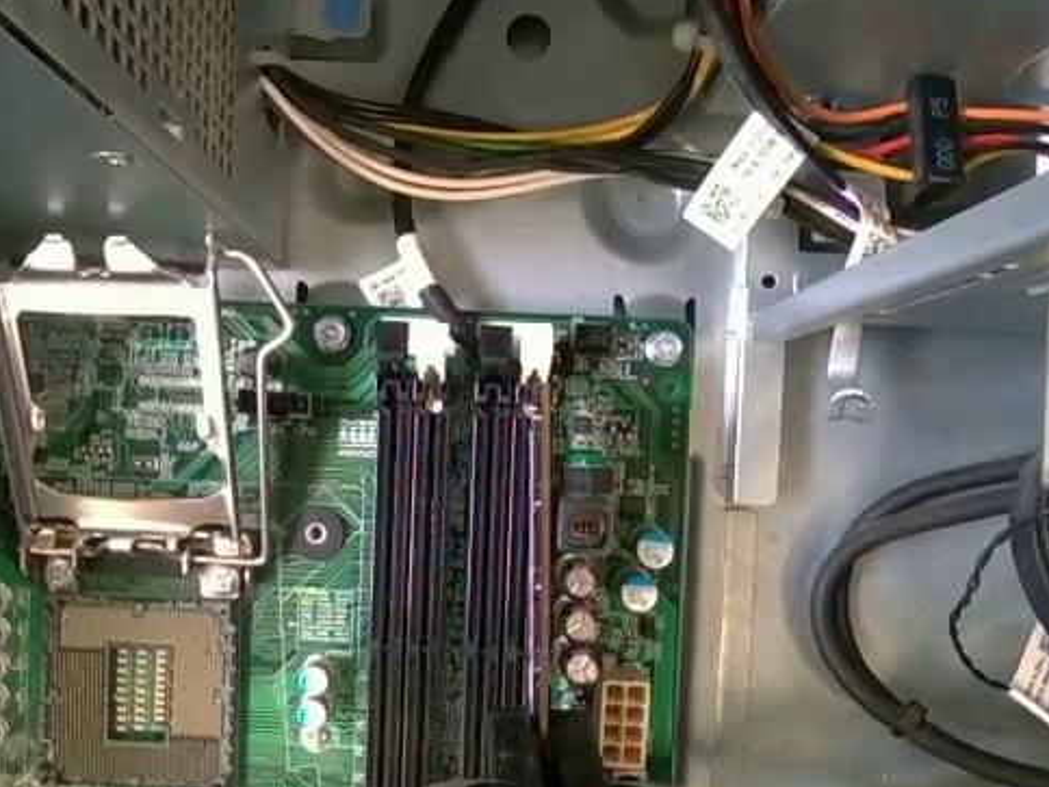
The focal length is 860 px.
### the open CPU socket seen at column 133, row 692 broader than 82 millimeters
No.

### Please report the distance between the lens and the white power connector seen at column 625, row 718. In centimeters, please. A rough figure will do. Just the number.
18

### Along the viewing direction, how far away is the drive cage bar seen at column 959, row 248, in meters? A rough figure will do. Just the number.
0.11

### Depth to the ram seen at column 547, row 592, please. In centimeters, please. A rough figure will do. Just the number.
18

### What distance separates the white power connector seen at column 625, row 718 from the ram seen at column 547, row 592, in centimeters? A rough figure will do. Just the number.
3

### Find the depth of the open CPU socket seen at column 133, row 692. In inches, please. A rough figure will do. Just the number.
7

